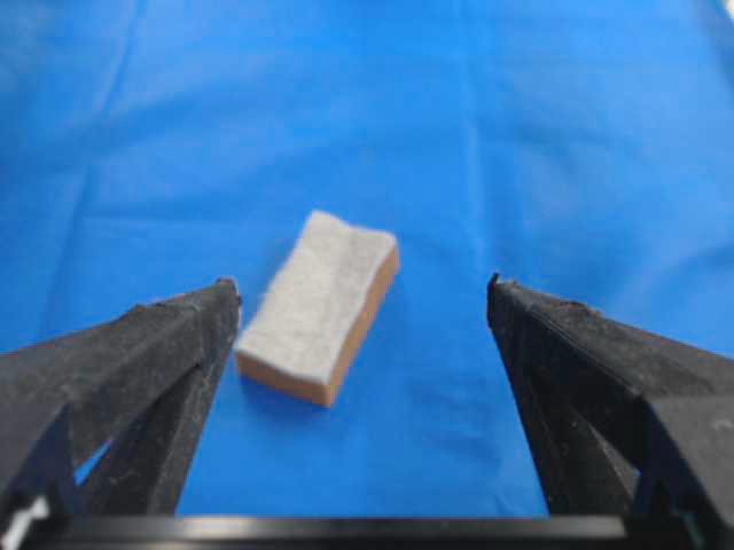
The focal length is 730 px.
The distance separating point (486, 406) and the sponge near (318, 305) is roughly 11 cm.
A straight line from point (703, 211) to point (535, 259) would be 13 cm long.
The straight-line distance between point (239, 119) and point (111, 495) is 44 cm.
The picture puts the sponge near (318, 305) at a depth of 41 cm.
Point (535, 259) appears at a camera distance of 46 cm.
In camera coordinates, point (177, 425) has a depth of 13 cm.
